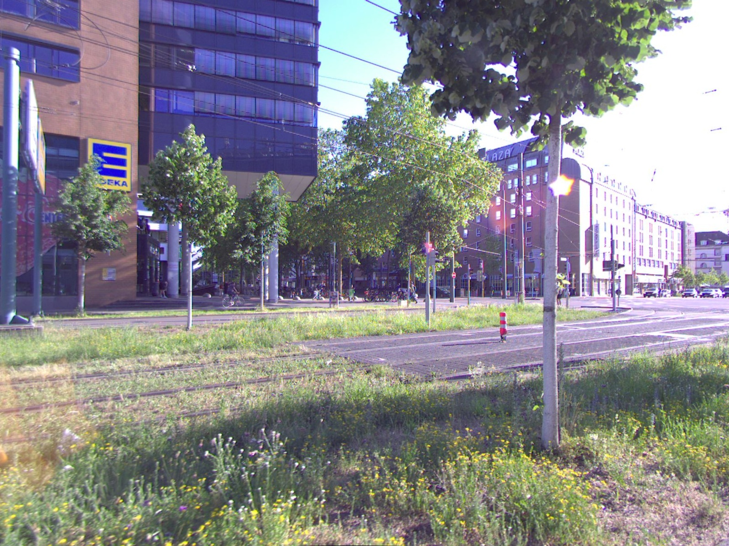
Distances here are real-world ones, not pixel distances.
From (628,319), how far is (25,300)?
3274 centimetres

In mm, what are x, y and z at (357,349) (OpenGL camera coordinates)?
(-175, -1755, -10640)

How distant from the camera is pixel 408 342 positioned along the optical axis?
1187 cm

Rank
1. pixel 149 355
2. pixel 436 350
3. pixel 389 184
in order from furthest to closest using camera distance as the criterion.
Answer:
pixel 389 184 > pixel 436 350 > pixel 149 355

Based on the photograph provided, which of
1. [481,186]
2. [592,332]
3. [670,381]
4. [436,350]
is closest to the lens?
[670,381]

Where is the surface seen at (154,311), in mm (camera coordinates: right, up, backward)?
(-10993, -1954, -23224)

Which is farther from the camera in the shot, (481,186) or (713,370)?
(481,186)

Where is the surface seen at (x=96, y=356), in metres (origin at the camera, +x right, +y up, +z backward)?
(-5.86, -1.76, -9.65)

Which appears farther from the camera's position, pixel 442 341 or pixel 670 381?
pixel 442 341

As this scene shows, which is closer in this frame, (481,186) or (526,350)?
(526,350)

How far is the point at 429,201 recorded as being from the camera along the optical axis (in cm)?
2085

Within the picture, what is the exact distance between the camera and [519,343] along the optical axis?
12.1 m

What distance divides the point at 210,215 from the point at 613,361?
11.8 meters

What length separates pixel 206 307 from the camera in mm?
26316

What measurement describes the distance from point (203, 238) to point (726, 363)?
43.0ft

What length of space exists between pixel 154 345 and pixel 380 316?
913 centimetres

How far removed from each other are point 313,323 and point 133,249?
2016cm

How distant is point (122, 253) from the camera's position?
1143 inches

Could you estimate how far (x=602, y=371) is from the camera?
7.86m

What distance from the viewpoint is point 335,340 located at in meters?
12.4

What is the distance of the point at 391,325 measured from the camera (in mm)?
15390

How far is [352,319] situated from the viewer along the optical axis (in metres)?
15.9

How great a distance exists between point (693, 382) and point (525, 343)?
6118 mm
